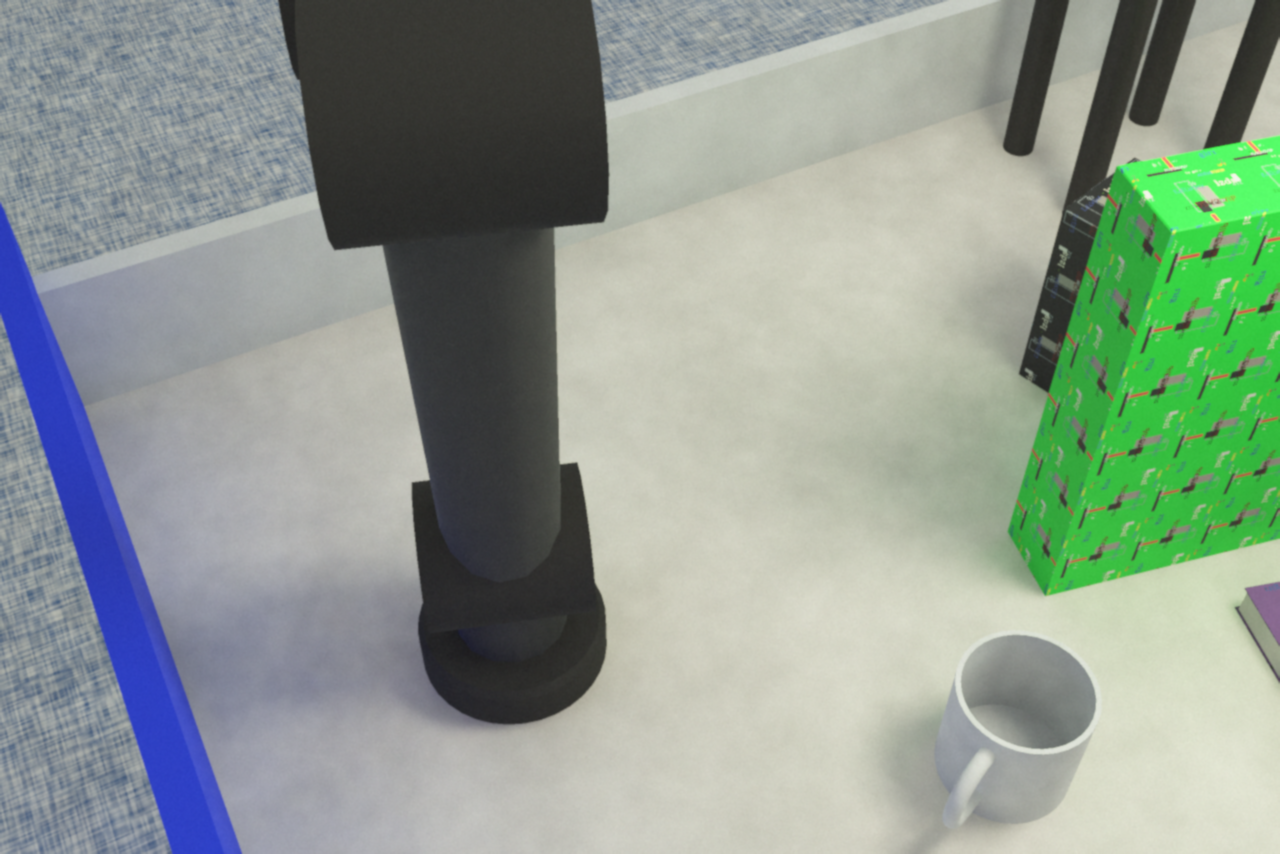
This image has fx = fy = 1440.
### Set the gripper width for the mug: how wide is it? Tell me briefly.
Maybe 0.078 m.

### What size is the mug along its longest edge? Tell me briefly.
0.111 m end to end.

